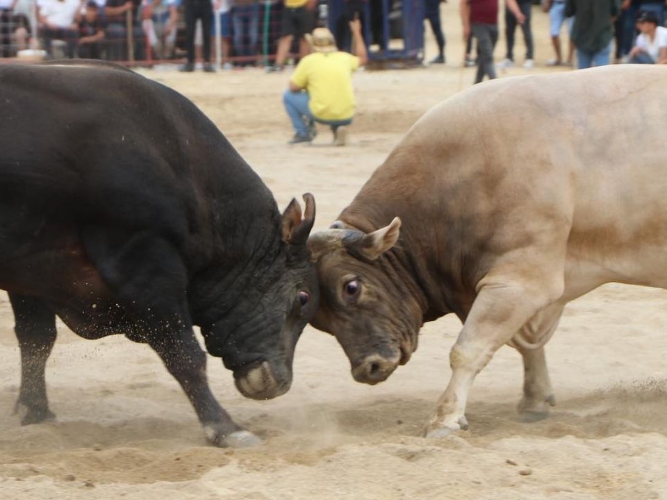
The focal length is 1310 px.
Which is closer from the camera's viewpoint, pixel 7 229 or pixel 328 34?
pixel 7 229

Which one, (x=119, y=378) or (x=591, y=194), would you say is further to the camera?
(x=119, y=378)

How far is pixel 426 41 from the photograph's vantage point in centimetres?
2655

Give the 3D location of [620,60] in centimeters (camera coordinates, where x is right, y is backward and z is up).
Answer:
(392, -1800, 260)

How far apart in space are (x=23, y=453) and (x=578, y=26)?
10.2m

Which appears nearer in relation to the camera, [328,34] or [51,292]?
[51,292]

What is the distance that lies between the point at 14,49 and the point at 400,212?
1465 centimetres

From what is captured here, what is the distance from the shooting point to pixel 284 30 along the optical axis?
19.8 metres

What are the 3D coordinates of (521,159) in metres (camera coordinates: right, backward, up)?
(0.80, -5.58, 0.39)

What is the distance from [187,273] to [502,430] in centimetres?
151

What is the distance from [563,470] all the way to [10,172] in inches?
93.2

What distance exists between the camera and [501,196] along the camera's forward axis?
5.57 meters

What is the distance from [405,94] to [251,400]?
11.3 metres

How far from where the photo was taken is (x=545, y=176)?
5529mm

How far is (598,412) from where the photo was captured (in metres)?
6.00

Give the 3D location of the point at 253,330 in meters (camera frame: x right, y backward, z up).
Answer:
(-0.35, -5.74, -0.36)

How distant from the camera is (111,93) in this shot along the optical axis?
5.34 m

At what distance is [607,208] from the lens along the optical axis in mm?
5546

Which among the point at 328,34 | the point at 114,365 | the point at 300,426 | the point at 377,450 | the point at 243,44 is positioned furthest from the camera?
the point at 243,44

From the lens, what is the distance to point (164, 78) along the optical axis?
1887 cm

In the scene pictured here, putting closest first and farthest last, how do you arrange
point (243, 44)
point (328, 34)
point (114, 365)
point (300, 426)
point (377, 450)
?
1. point (377, 450)
2. point (300, 426)
3. point (114, 365)
4. point (328, 34)
5. point (243, 44)

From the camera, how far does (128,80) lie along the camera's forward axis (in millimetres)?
5428

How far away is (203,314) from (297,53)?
1552 centimetres
